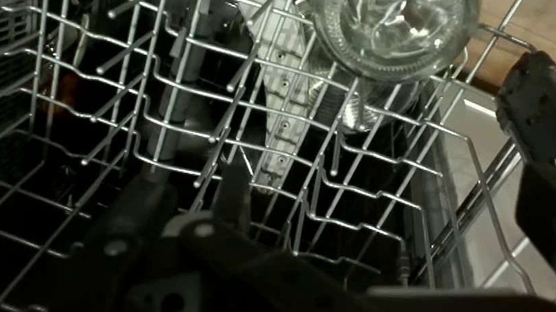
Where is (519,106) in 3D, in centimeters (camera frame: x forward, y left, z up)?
(34.4, -17.0, 3.5)

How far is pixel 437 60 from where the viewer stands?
1.061 feet

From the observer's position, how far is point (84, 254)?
0.356 ft

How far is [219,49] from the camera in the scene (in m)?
0.382

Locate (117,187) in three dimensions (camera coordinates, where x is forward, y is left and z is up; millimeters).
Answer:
(498, 158, -31)

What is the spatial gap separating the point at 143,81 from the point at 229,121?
0.085m

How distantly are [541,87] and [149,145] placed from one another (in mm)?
315

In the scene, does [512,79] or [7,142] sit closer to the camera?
[512,79]

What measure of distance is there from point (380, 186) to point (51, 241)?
29.7 centimetres

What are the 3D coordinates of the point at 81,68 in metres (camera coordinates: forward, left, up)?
(0.458, 0.179, 0.080)

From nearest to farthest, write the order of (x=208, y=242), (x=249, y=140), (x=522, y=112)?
(x=208, y=242) < (x=522, y=112) < (x=249, y=140)

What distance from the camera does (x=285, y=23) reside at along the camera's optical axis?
1.355 feet

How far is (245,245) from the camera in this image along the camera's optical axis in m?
0.112

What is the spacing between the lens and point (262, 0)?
0.406m

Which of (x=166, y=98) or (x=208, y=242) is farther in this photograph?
(x=166, y=98)

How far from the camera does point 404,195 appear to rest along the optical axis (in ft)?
1.565

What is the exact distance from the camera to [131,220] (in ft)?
1.432

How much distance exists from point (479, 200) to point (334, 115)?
0.140m

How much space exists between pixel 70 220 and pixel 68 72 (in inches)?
5.41

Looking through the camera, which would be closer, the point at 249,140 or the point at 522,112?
the point at 522,112

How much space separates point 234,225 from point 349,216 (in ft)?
1.214

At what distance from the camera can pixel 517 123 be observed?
337 mm

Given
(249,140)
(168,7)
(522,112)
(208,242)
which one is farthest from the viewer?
(249,140)
